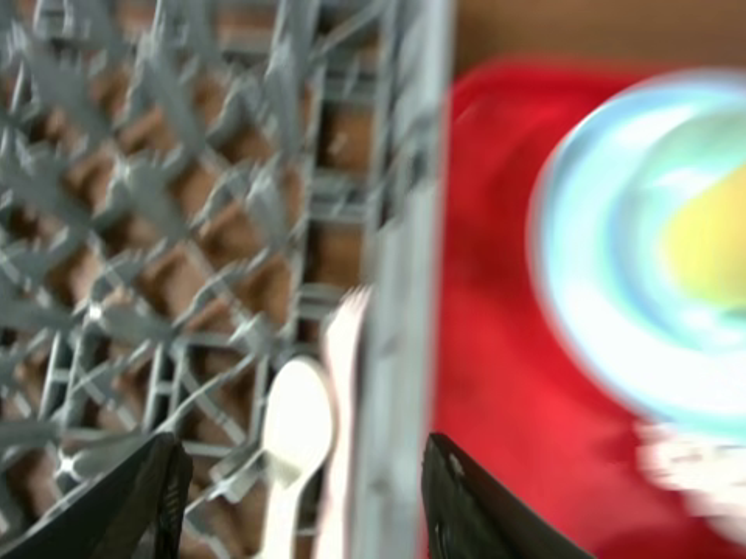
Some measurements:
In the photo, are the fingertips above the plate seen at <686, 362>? No.
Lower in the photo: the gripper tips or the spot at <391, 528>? The spot at <391, 528> is lower in the photo.
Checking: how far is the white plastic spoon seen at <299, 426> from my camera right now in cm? The depth is 22 cm.
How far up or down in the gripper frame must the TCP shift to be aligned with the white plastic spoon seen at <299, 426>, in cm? The gripper should go 8 cm down.
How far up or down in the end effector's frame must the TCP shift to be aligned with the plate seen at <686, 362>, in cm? It's 7 cm down.
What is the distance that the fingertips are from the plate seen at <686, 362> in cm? 24 cm in a straight line.
